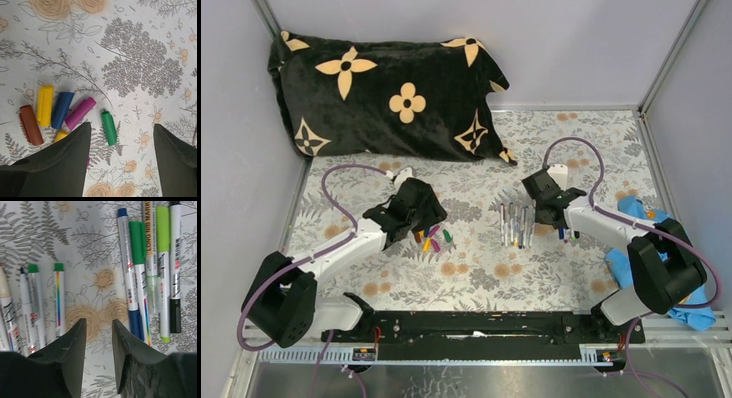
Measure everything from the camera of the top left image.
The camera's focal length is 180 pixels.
Check the length of the loose caps @ 61,109. Report lengths in cm. Round it. -> 4cm
the loose caps @ 61,109 or the green cap @ 108,127 nearer to camera -> The loose caps
Is the breadth of the loose caps @ 61,109 smaller than 3cm? -> Yes
